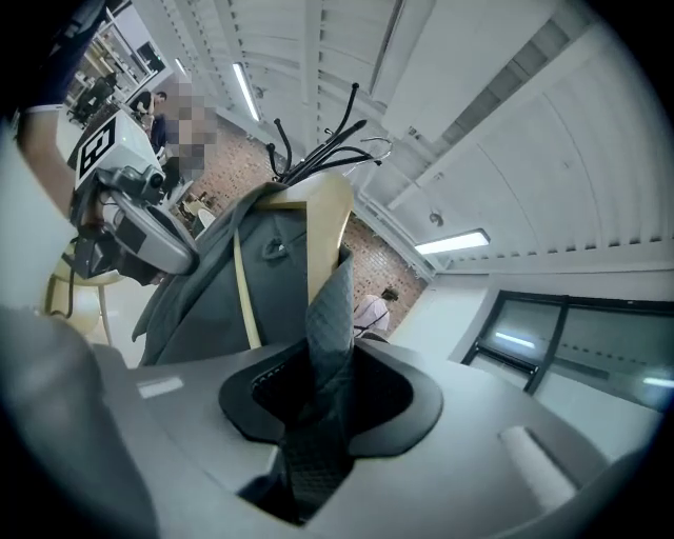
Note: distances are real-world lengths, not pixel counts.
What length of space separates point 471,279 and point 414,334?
4.209 ft

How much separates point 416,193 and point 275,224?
2.364 meters

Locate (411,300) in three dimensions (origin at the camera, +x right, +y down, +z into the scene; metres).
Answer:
(1.497, 0.735, 2.956)

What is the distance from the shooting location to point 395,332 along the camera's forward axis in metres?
2.841

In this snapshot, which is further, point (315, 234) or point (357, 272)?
point (357, 272)

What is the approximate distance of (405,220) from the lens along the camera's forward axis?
258.8cm

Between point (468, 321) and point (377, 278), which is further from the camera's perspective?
point (377, 278)

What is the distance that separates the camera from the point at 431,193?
1.789 meters

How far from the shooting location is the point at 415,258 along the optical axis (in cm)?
289.5

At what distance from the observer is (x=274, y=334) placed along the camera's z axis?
115 millimetres

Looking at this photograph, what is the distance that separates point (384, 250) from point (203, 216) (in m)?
3.200

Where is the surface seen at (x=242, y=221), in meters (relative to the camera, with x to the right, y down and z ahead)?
(-0.106, -0.048, 0.162)

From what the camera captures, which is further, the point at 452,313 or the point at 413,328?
the point at 413,328

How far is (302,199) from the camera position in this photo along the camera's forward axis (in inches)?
5.31

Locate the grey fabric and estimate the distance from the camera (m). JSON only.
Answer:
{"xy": [326, 316], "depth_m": 0.088}

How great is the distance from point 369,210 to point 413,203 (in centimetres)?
86.9

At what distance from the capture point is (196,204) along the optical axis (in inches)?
86.65

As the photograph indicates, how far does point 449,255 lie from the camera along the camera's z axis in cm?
249.9
